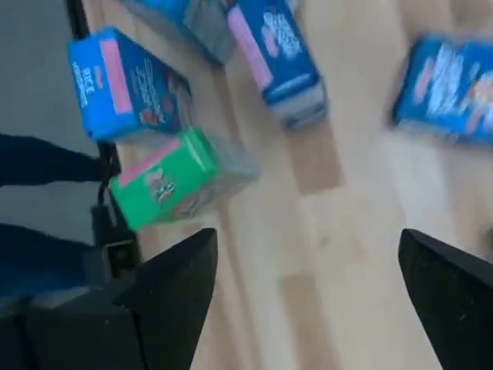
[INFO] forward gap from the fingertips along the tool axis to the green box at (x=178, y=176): 11.4 cm
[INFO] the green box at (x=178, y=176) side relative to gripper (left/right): left
